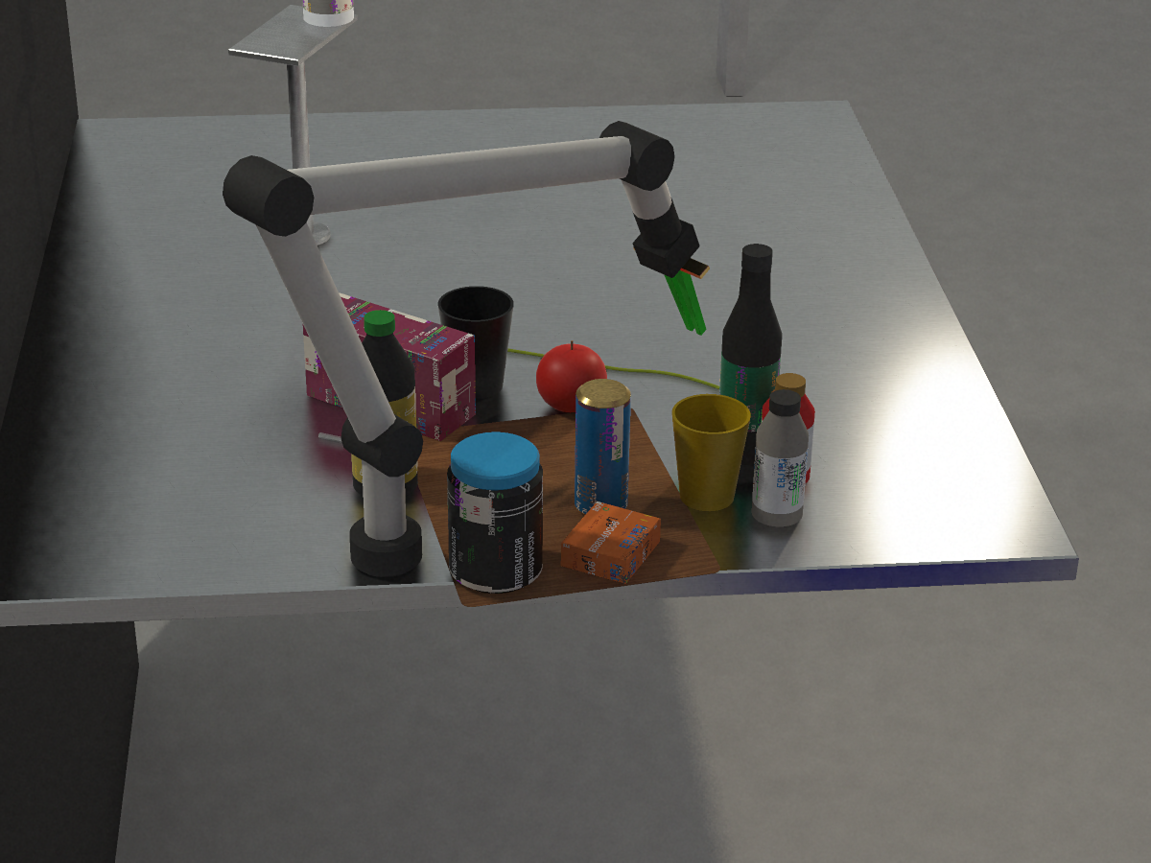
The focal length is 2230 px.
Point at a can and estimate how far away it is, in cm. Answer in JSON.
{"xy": [601, 444], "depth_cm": 215.0}
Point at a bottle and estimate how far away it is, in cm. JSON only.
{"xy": [752, 342], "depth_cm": 221.8}
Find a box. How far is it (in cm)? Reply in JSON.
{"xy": [610, 542], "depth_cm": 211.5}
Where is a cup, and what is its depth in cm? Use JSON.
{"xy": [486, 328], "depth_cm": 234.4}
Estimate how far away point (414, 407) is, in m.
2.199
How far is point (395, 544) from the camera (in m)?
2.096
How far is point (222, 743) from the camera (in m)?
3.362
